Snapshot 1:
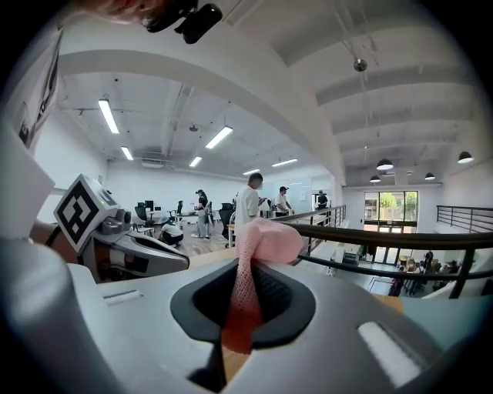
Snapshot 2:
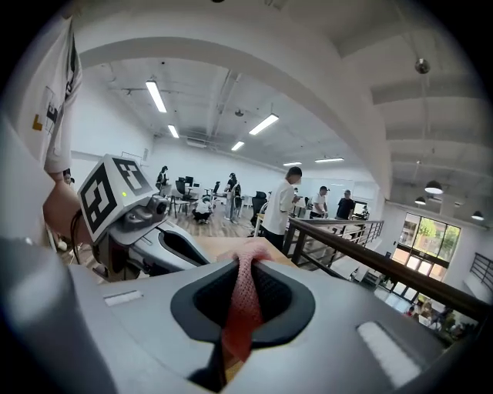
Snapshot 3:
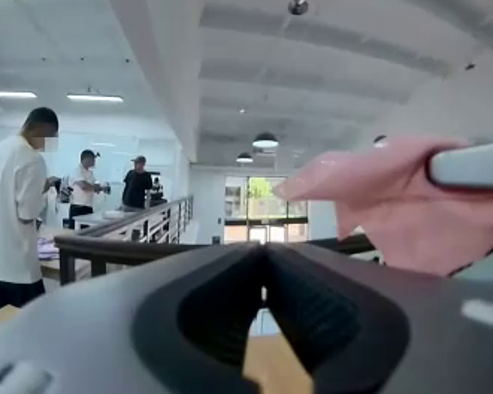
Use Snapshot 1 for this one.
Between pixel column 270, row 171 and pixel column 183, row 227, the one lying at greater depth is pixel column 270, row 171.
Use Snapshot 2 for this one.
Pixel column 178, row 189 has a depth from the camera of 4.6m.
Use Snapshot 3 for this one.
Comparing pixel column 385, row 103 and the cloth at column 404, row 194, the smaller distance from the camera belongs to the cloth at column 404, row 194.
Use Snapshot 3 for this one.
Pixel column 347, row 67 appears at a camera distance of 4.1m.
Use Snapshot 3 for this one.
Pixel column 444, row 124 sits 4.4m from the camera.
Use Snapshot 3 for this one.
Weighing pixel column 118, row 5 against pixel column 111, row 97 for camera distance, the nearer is pixel column 118, row 5.
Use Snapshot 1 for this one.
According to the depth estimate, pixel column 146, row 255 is 0.1m from the camera.
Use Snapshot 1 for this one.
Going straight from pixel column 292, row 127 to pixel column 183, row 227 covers 5.7m.
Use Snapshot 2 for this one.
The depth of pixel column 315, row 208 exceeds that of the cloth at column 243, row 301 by 3.2m.
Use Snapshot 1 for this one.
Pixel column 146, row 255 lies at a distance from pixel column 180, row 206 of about 4.9m.
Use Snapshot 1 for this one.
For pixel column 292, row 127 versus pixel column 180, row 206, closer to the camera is pixel column 292, row 127.
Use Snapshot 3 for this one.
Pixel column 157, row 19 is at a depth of 1.1m.
